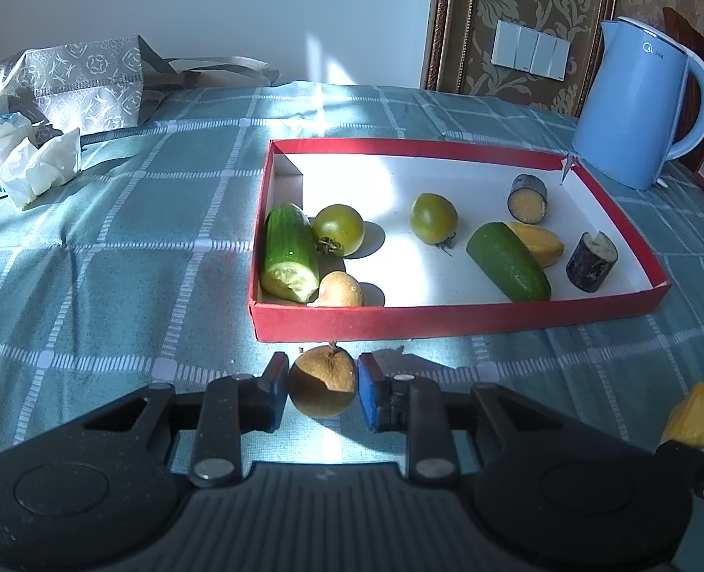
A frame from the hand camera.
- Checking: how far is the red tray near (458, 324) from my camera right now?
- 207 mm
- How much distance separates the camera from the checked worktop near (108, 250)?
- 238 mm
- What's the distance between the checked worktop near (108, 250) and the small brown fruit near (321, 382)?
- 208 mm
